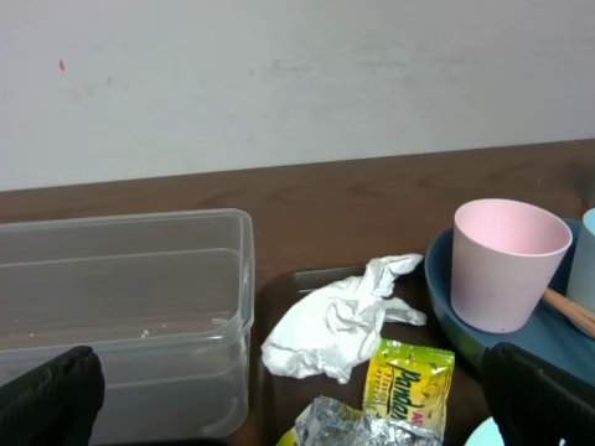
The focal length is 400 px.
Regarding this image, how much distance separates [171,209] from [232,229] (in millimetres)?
252

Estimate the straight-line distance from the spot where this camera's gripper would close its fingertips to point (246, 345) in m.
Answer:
0.13

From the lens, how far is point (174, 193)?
0.55 metres

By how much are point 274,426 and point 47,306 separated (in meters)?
0.21

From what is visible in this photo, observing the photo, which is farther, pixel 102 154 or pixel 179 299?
pixel 102 154

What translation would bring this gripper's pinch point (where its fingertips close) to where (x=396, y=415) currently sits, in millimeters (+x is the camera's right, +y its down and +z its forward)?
(66, 91, 164)

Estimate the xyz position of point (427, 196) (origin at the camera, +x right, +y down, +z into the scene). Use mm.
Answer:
(166, -34, 522)

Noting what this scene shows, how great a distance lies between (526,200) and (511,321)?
26.4 cm

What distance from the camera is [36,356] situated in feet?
0.68

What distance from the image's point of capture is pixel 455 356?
0.30 metres

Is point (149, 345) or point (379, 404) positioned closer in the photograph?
point (149, 345)

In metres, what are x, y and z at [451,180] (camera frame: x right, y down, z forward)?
(0.214, -0.059, 0.562)

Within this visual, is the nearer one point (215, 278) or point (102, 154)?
point (215, 278)

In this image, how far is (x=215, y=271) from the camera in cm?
31.1

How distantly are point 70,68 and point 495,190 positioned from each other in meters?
0.58

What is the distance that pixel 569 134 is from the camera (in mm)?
667

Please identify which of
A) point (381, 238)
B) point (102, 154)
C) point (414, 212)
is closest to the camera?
point (381, 238)

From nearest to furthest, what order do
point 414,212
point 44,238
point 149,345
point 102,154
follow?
point 149,345 → point 44,238 → point 414,212 → point 102,154

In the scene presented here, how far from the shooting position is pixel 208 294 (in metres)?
0.33

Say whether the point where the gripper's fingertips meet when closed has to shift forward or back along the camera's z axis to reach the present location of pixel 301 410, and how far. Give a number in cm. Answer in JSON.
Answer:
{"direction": "forward", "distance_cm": 17.0}

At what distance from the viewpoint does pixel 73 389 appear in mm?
86

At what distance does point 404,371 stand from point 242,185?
35.8 centimetres

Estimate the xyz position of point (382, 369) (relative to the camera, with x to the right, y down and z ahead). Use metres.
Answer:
(0.060, 0.105, 0.287)

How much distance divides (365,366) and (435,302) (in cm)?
7.0

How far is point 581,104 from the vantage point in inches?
25.28

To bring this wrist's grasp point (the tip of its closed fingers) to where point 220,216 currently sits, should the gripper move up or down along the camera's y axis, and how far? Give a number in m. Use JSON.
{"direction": "up", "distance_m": 0.039}

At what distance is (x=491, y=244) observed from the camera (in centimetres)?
31.8
